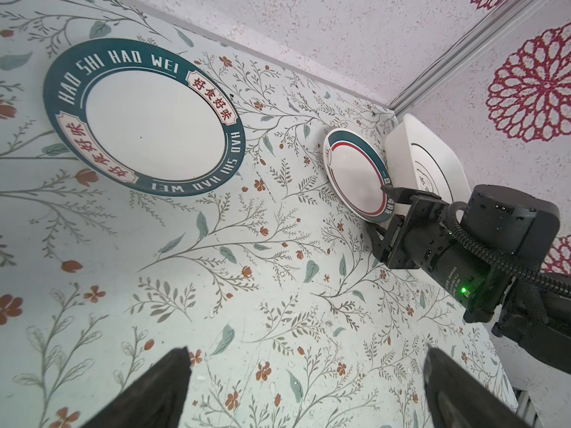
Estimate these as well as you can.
the ribbed black hose at (495,258) lateral offset from jaws - 163 millimetres to the right
approach-axis distance from the gripper tips to the ribbed black hose at (495,258) - 117 millimetres
